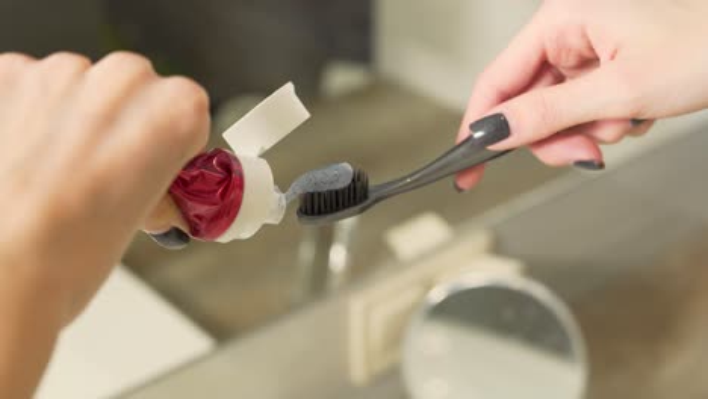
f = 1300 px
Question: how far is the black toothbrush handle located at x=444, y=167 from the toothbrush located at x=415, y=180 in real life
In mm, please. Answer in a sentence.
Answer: It comes to 12 mm.

